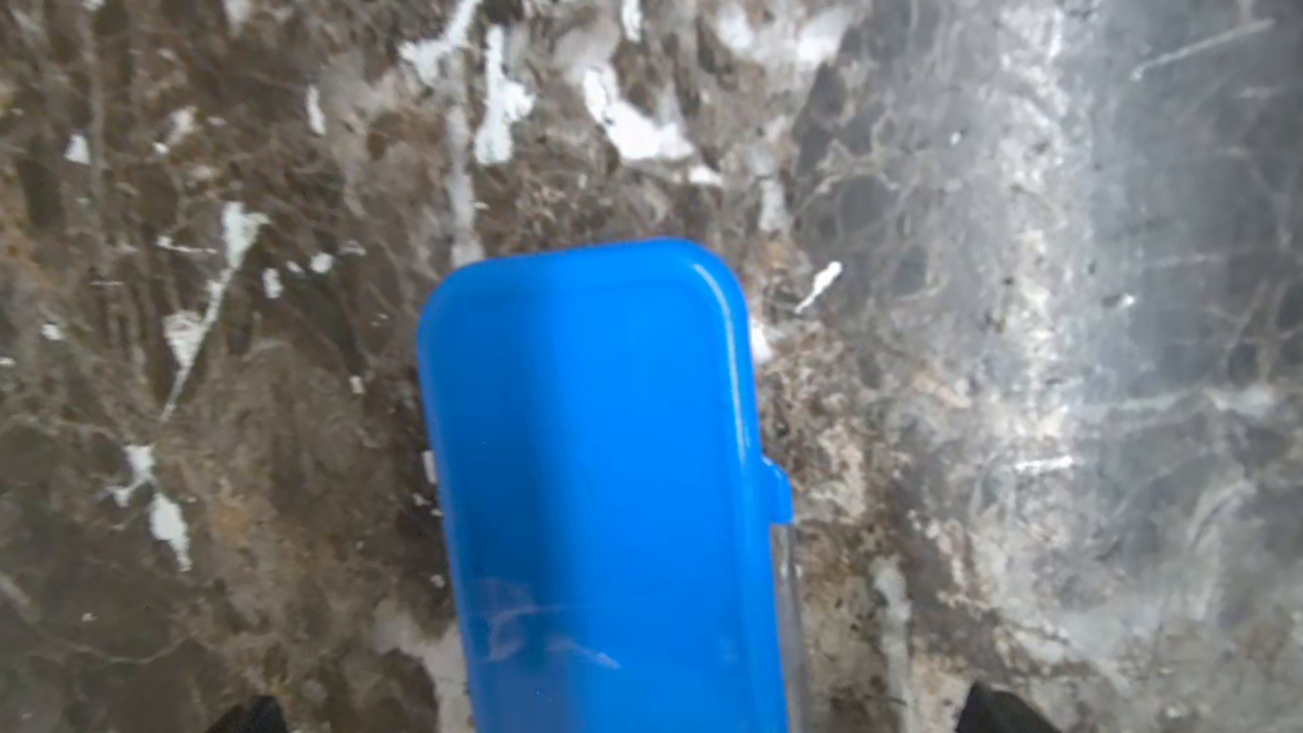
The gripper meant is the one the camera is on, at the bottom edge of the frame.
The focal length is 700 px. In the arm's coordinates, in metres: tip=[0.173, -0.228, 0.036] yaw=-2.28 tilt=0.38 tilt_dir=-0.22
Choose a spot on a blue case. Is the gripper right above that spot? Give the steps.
Blue case: pixel (609, 578)
Where the gripper would land: (637, 694)
Offset right in the picture ≈ -0.004 m
Offset up in the picture ≈ 0.017 m
Picture right, in the arm's axes = (cos(yaw), sin(yaw)) = (cos(-2.28), sin(-2.28)) = (-0.651, -0.759)
Picture up, in the arm's axes = (-sin(yaw), cos(yaw)) = (0.759, -0.651)
Move = offset right · picture right + offset up · picture up = -0.004 · (-0.651, -0.759) + 0.017 · (0.759, -0.651) = (0.016, -0.008) m
New position = tip + move = (0.173, -0.228) + (0.016, -0.008) = (0.189, -0.236) m
Length of the move = √(0.016² + (-0.008)²) = 0.018 m
Lined up (within 0.02 m)? 0.018 < 0.02, so yes
